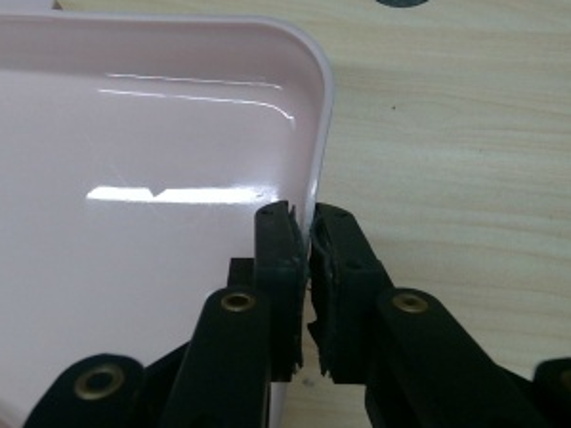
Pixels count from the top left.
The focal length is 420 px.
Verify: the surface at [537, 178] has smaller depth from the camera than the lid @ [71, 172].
nope

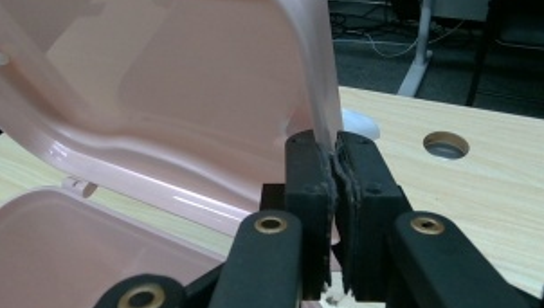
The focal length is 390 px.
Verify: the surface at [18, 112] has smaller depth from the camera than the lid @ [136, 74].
nope

